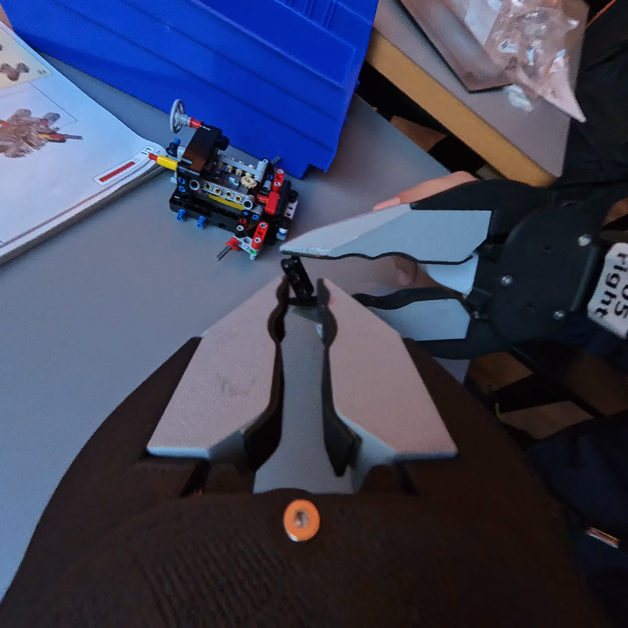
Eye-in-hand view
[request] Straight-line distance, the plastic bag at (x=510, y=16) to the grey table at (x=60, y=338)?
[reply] Roughly 60.4 centimetres.
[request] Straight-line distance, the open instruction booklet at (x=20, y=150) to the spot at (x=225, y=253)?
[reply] Roughly 16.1 centimetres.
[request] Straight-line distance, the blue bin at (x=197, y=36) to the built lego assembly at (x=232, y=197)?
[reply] Roughly 11.2 centimetres.
